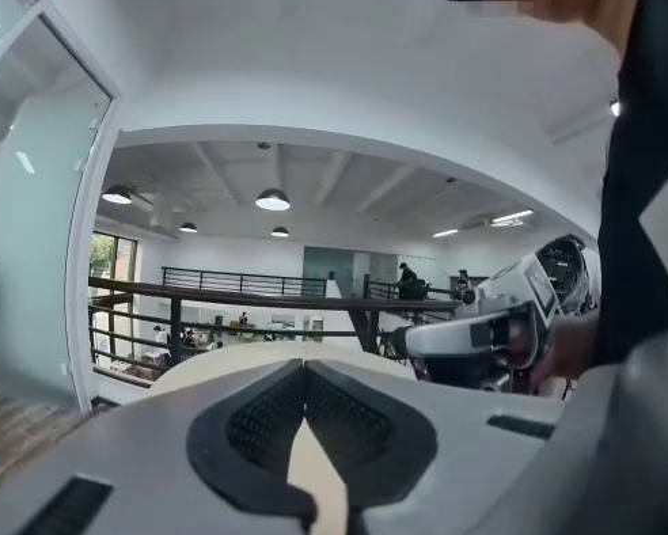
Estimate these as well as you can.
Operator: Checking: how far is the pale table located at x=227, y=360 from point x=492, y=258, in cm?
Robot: They're about 759.5 cm apart.
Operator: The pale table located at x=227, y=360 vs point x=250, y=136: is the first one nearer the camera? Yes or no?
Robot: yes
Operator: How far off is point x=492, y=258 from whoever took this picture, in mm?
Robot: The camera is 5900 mm from point x=492, y=258.
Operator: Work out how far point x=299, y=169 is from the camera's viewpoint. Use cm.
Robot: Looks like 445.0 cm.
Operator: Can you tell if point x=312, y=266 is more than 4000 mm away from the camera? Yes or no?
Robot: yes
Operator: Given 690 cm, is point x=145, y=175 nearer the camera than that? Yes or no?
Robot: yes
